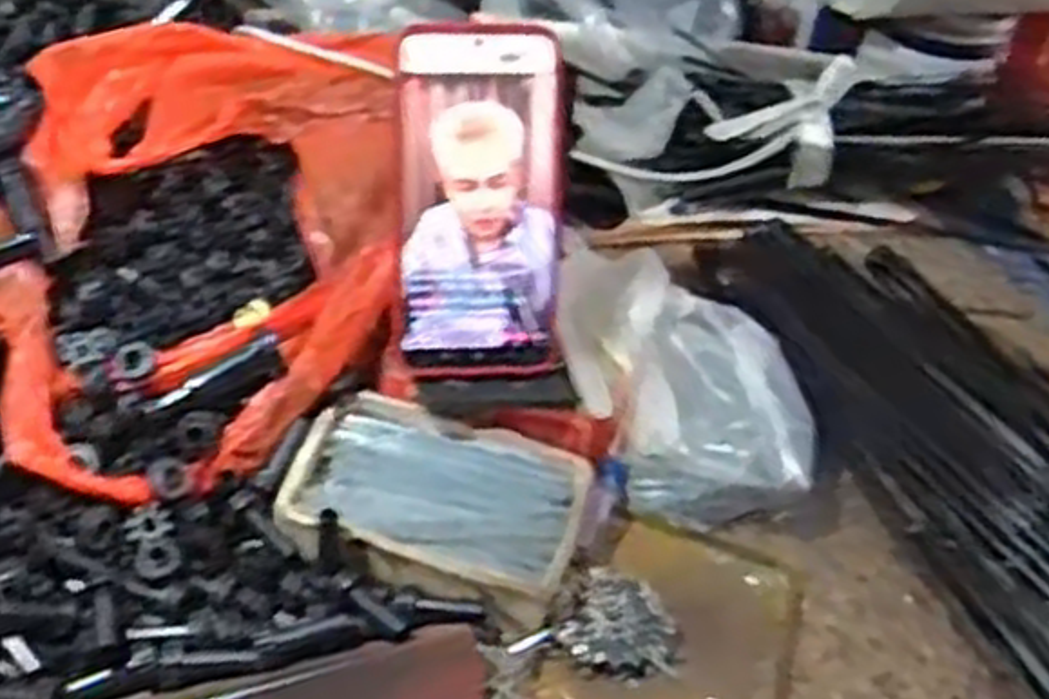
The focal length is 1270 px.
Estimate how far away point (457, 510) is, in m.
0.57
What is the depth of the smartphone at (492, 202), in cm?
59.8
